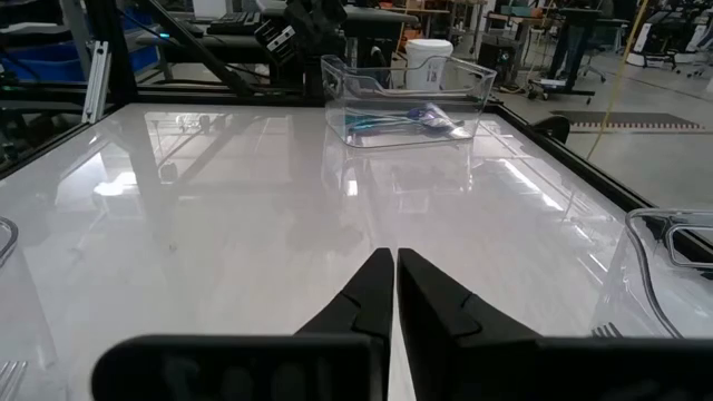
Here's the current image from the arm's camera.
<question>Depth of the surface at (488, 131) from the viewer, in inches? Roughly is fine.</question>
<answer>27 inches</answer>
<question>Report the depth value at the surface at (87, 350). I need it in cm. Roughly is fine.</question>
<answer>23 centimetres</answer>
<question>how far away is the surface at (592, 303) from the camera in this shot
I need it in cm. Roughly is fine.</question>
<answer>29 centimetres</answer>
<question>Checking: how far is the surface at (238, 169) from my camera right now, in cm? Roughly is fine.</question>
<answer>48 centimetres</answer>
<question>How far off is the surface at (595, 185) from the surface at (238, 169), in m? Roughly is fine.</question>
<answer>0.49 metres</answer>
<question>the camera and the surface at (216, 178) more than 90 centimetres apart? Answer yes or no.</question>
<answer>No</answer>
